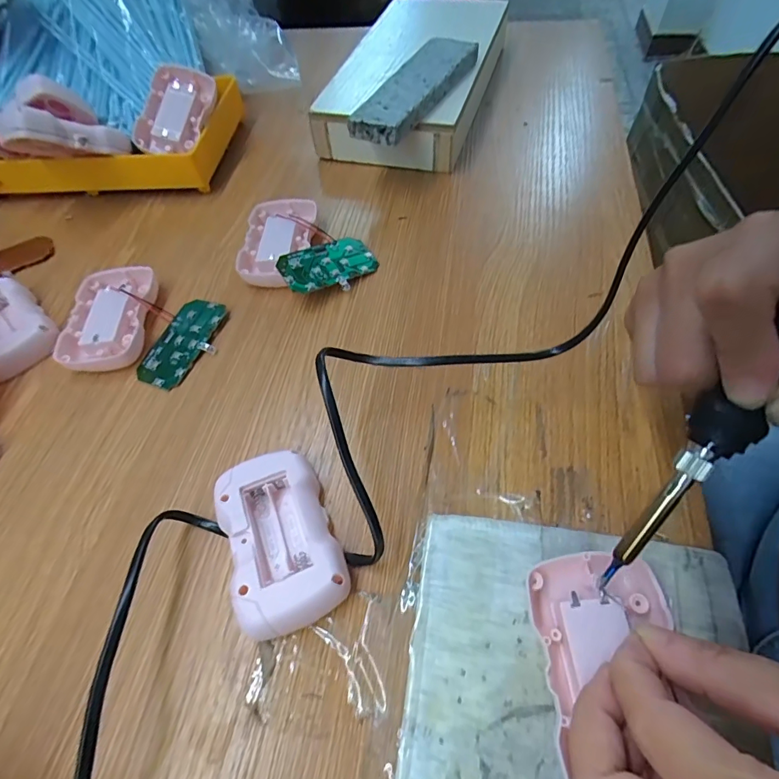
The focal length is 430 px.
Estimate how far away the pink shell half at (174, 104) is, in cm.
38.7
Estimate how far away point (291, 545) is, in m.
0.206
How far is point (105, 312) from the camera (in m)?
0.306
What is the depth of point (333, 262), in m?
0.321
